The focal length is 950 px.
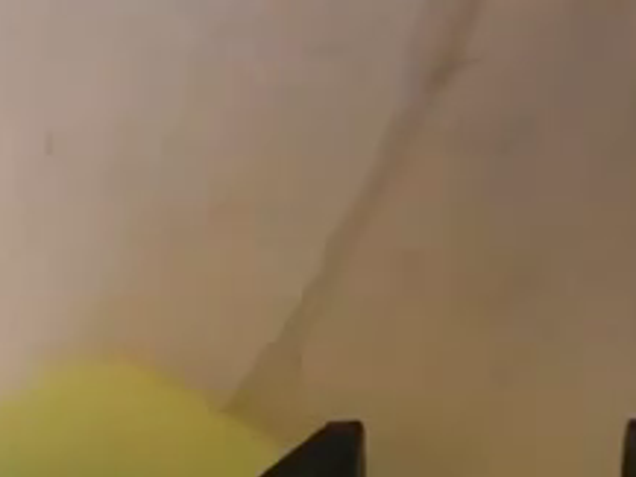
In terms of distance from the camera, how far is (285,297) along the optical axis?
5.15 inches

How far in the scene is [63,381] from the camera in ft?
0.47

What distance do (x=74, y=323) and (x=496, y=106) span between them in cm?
7.0

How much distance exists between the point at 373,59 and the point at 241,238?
3.1 centimetres

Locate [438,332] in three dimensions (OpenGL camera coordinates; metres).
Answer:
(0.016, -0.013, -0.127)

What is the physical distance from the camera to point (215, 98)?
123 millimetres

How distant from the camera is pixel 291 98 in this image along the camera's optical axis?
0.12 m

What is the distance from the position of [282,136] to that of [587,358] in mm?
49

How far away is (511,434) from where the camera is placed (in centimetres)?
12.9

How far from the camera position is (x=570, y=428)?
0.13 metres

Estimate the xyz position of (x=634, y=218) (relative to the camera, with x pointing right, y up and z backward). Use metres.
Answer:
(0.039, 0.002, -0.114)

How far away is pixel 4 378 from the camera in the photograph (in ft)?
0.49

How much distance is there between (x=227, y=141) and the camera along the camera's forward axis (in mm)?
125

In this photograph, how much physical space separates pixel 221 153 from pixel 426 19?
32 mm

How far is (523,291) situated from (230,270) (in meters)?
0.04

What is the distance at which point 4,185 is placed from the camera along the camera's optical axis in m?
0.14

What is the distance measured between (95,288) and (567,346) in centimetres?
6.7

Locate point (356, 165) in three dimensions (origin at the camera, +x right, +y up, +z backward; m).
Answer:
(0.005, 0.009, -0.121)
